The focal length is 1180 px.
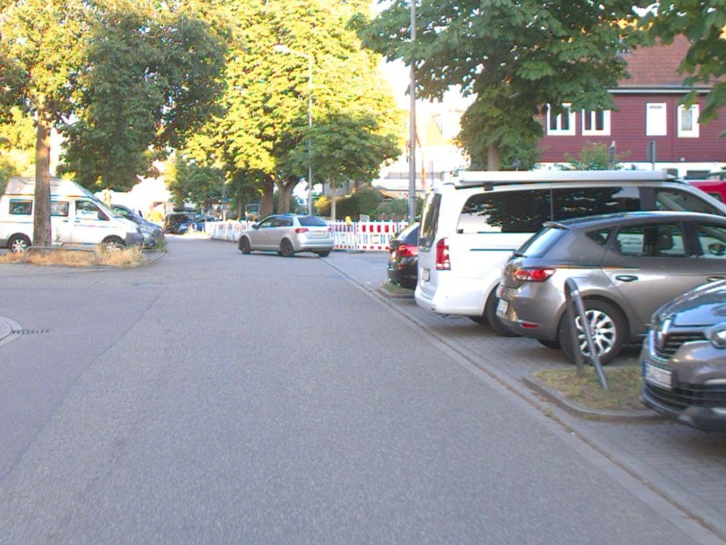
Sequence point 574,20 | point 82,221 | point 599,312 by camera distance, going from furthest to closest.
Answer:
point 82,221 > point 574,20 > point 599,312

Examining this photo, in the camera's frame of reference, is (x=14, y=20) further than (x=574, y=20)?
Yes

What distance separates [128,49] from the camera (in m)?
36.2

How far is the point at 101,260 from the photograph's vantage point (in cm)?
3347

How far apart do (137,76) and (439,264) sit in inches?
760

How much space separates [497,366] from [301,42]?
176 ft

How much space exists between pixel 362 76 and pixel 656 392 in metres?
58.8

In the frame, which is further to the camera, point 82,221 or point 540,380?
point 82,221

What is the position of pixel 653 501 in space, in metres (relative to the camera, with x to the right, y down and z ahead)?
(1.59, 1.19, 6.69)

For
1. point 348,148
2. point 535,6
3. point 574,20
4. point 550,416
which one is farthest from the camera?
point 348,148

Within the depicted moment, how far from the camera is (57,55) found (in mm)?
30950

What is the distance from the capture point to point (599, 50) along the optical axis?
20828mm

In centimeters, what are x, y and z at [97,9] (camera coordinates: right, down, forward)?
(-759, -715, 3307)

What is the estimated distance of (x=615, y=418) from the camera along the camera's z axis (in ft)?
29.3

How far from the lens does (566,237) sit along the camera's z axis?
12.1 metres

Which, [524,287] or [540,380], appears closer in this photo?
[540,380]

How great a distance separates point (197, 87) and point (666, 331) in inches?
1215

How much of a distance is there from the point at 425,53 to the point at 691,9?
11007mm

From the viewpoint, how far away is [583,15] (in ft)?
72.6

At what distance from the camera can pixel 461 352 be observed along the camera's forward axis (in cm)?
1336

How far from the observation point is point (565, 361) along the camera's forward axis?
12194 millimetres

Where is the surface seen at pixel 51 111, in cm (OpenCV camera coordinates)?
(-920, -452, 3421)

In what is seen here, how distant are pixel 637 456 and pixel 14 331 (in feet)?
34.6
